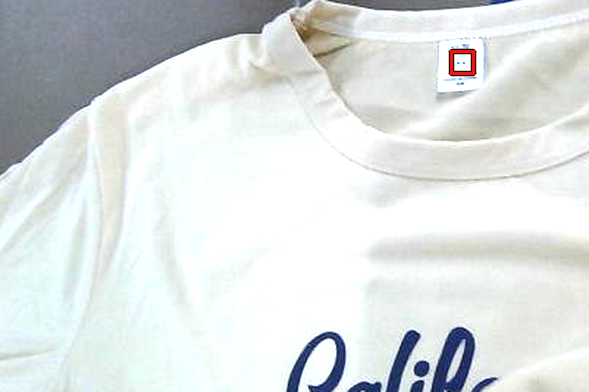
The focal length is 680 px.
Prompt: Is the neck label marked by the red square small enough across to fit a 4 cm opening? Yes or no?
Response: Yes

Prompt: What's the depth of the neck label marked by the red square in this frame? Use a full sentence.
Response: The camera depth at the neck label marked by the red square is 31.6 cm.

